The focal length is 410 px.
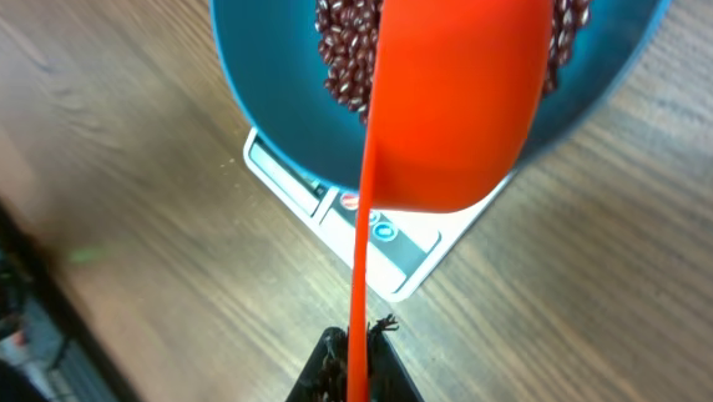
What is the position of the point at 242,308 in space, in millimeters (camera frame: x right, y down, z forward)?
(-93, 88, 332)

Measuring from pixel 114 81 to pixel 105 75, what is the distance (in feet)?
0.044

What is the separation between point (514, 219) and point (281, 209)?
16.2 centimetres

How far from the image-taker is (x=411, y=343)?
0.266m

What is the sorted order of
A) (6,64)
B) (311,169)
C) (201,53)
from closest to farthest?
(311,169), (201,53), (6,64)

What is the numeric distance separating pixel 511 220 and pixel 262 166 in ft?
0.546

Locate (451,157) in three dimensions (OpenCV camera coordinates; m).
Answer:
(0.024, -0.011, 0.100)

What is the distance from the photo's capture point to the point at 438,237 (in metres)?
0.226

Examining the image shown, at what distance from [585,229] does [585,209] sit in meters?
0.011

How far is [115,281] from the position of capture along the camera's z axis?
1.341 ft

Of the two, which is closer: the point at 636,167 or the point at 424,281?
the point at 636,167

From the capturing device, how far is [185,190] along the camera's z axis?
1.130 ft

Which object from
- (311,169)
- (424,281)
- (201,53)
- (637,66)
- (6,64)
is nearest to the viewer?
(311,169)

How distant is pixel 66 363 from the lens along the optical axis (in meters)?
0.439

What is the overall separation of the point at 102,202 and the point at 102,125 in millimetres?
76

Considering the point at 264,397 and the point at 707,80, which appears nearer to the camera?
the point at 707,80

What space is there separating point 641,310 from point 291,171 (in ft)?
0.705

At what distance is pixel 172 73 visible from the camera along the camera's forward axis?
0.332 meters

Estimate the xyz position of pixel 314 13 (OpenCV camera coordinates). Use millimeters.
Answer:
(-21, -96, 207)

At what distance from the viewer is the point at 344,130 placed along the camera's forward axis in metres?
0.194

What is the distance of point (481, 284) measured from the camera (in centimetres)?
23.9

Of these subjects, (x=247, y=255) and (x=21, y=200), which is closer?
(x=247, y=255)

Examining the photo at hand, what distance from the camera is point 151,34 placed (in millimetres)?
337
